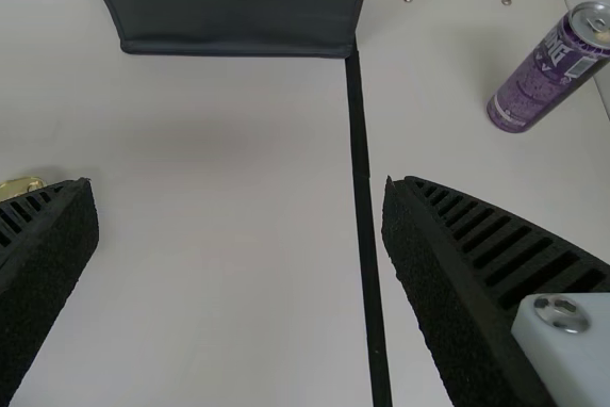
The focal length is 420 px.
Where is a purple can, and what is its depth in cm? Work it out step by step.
Location: (546, 72)
Opposite edges: (535, 48), (576, 89)
Size in the image = sqrt((576 - 535)^2 + (89 - 48)^2) = 58 px
True size: about 5.7 cm
Distance = focal length * true size / size in the image = 420 * 5.7 / 58 = 41.3 cm
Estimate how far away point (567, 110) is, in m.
0.514
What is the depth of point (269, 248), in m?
0.437
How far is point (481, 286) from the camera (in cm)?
7.3
